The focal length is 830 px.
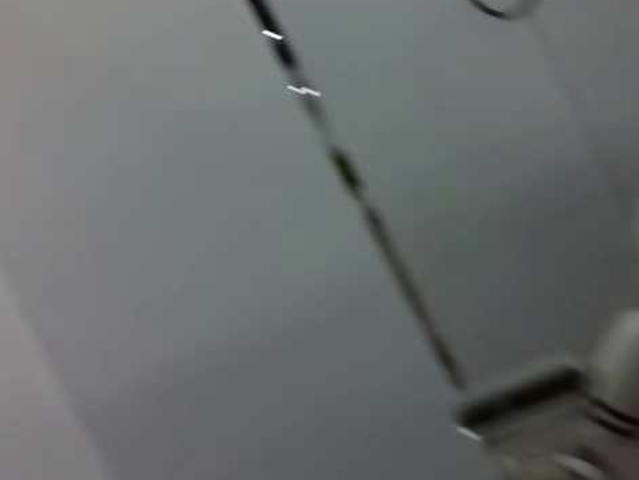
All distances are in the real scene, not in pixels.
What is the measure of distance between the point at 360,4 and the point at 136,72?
269 mm

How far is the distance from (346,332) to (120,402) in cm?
27.6

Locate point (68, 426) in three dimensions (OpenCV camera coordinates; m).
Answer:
(-0.284, 0.211, 0.938)

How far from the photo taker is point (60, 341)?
958mm

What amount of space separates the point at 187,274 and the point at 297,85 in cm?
25.5

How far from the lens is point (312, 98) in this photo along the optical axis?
956mm

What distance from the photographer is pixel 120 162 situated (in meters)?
0.952

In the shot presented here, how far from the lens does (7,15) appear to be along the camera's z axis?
935mm

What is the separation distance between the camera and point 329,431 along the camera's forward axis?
0.983 metres

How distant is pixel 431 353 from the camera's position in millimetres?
982

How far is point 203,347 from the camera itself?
97.0cm

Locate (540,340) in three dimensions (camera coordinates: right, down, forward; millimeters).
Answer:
(254, 115, 984)

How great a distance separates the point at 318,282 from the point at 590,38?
41.7 cm

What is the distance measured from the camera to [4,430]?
88.3 centimetres

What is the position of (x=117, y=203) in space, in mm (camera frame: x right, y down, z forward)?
(-235, -42, 955)

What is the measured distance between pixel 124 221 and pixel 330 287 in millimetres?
252

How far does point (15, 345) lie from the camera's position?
92.2 cm

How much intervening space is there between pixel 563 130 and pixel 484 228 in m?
0.143
